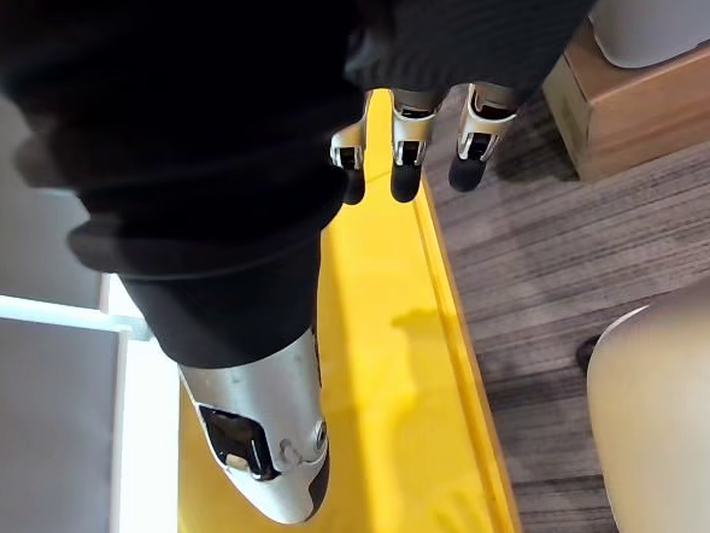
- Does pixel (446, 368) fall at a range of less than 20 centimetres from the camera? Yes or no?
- No
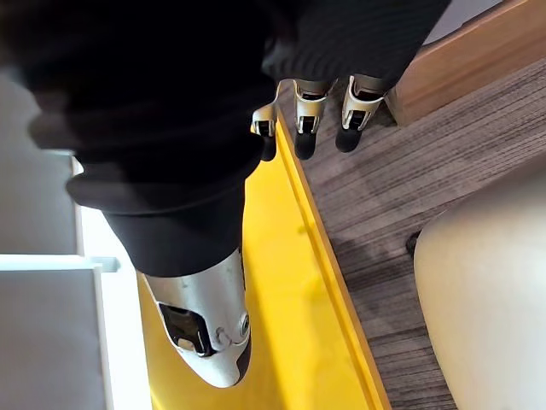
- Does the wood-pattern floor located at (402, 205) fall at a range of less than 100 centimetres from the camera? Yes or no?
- Yes
